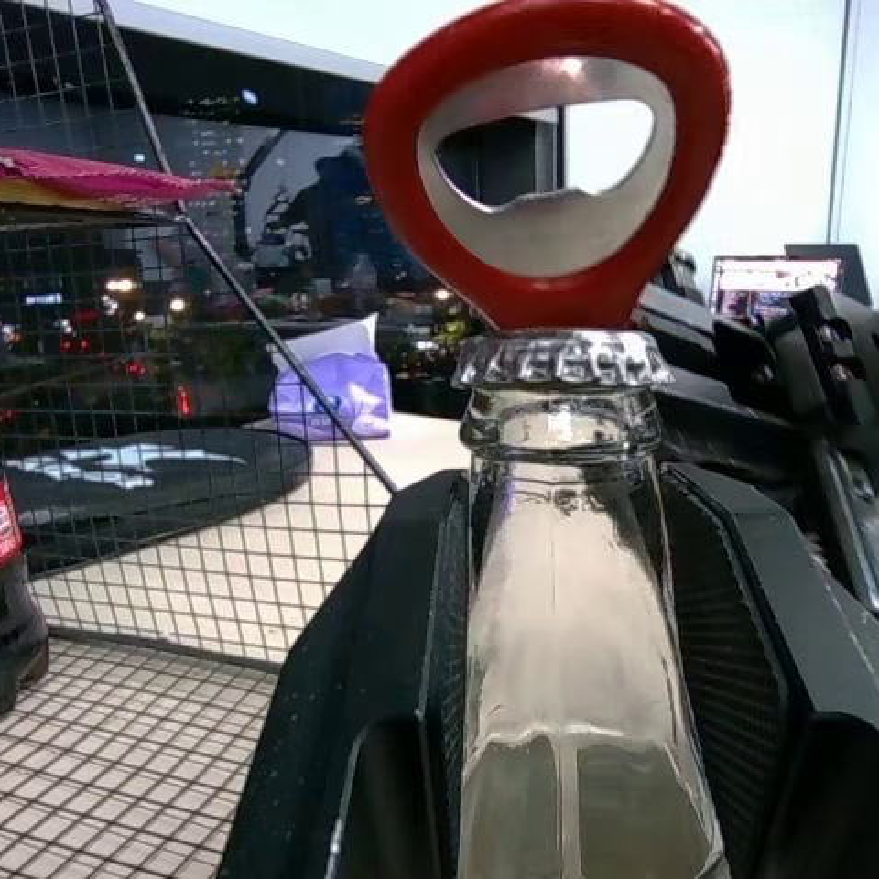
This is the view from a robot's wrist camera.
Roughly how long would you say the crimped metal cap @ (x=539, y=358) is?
Approximately 2.4 cm.

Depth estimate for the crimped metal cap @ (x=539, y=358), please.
Approximately 8.0 cm.

